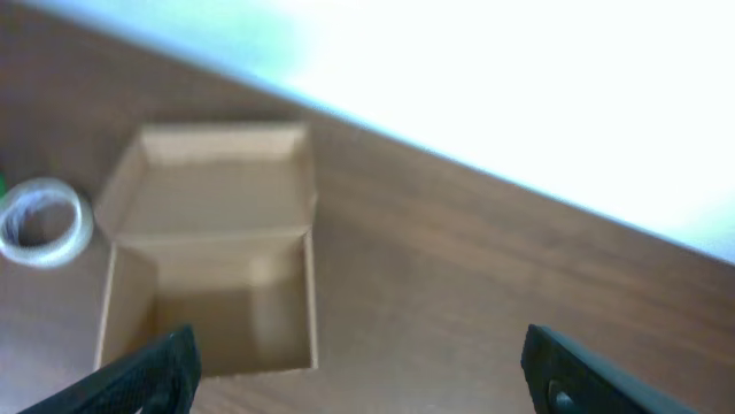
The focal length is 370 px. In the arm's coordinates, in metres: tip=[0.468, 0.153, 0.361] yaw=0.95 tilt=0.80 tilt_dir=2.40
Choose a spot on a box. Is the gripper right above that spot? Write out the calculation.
Box: at (204, 206)
Where the gripper would land: (326, 344)
Error right in the image ≈ -0.137 m
Error up in the image ≈ 0.138 m
Image right, in the arm's axes = (cos(yaw), sin(yaw)) = (cos(0.95), sin(0.95)) = (0.582, 0.813)
Image up, in the arm's axes = (-sin(yaw), cos(yaw)) = (-0.813, 0.582)
Move = error right × image right + error up × image up = -0.137 × (0.582, 0.813) + 0.138 × (-0.813, 0.582) = (-0.192, -0.031) m
Goal = tip + move = (0.468, 0.153) + (-0.192, -0.031) = (0.276, 0.122) m
Distance to move = √((-0.192)² + (-0.031)²) = 0.194 m
Lined up (within 0.02 m)? 0.194 ≥ 0.02, so no
